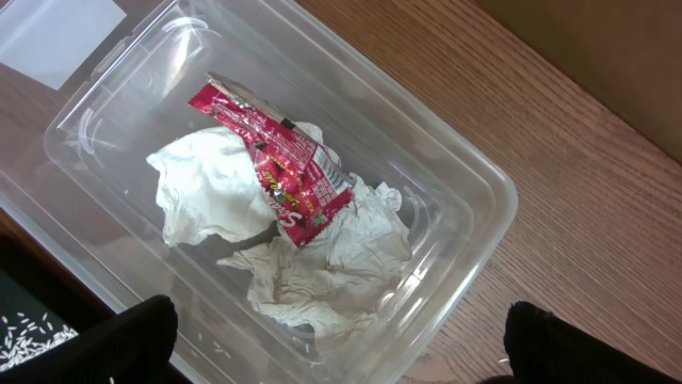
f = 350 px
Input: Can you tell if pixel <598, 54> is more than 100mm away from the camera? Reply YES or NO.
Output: YES
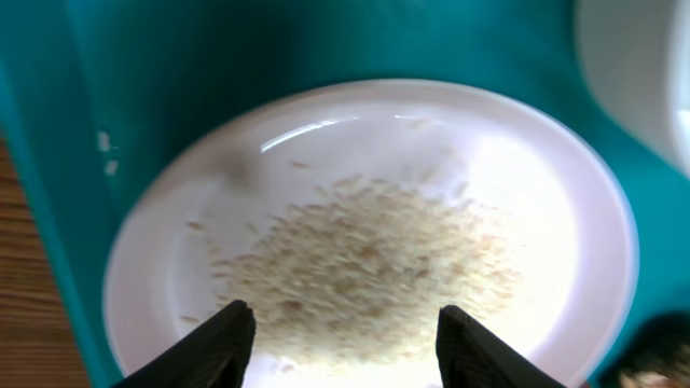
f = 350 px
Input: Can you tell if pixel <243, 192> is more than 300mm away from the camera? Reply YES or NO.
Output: NO
